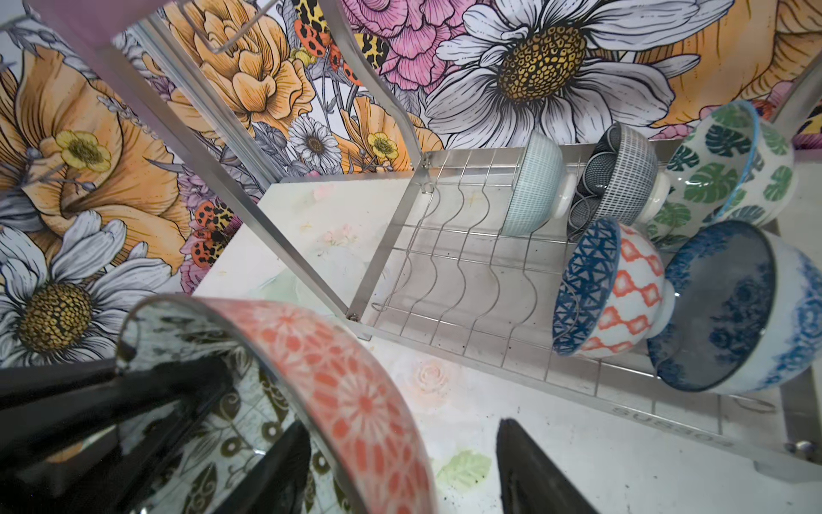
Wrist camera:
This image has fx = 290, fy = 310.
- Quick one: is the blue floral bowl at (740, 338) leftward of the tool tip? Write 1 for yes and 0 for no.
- 0
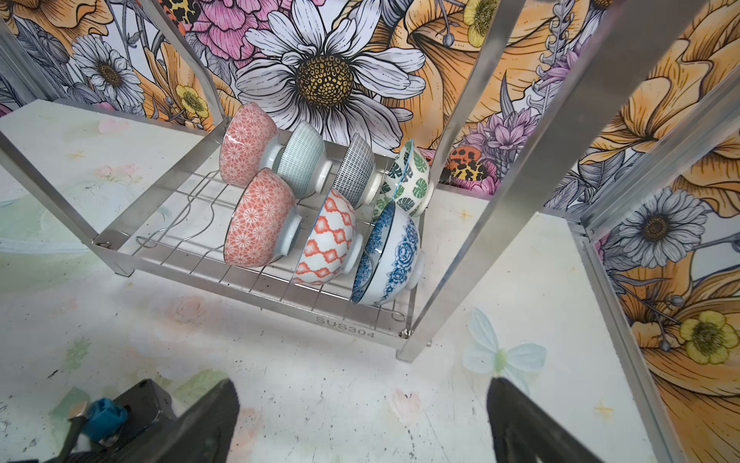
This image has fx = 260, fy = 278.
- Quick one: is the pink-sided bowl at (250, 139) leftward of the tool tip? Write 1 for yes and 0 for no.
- 1
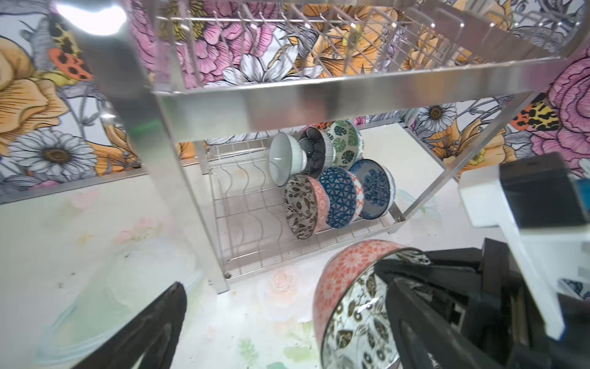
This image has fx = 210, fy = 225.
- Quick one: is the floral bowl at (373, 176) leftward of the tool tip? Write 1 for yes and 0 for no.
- 0
